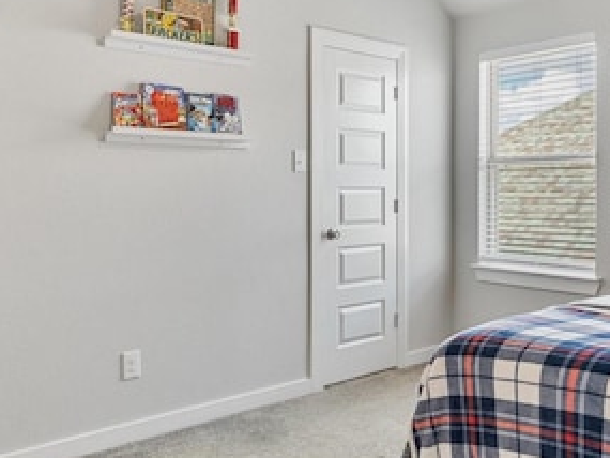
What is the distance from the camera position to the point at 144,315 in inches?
128

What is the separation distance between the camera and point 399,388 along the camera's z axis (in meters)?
3.88

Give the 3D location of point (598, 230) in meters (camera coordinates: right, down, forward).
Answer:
(1.67, 0.01, 3.73)

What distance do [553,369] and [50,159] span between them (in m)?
2.16

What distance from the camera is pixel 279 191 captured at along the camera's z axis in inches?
144

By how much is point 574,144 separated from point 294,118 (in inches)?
65.9

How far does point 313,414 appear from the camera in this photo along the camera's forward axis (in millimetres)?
3509

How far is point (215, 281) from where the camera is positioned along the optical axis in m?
3.46

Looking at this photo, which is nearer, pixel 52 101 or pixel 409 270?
pixel 52 101

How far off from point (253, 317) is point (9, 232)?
124cm

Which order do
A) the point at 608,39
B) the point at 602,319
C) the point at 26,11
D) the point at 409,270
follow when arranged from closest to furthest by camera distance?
the point at 602,319
the point at 26,11
the point at 608,39
the point at 409,270

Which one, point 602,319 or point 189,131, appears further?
point 189,131

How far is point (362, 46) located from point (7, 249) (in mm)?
2182

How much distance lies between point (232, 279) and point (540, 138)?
2.06 m

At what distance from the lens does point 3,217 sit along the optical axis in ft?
9.45

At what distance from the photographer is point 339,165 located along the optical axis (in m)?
3.91

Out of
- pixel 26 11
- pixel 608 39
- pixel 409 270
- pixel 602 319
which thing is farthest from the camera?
pixel 409 270

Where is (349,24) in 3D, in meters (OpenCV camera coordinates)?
(0.27, -1.19, 3.90)

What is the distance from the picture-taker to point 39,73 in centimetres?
292

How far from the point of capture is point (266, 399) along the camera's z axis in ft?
12.0

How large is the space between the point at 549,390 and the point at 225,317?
6.21 feet

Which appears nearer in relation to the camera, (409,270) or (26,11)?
(26,11)

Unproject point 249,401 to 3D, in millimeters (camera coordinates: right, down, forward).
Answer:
(-265, 867, 3599)
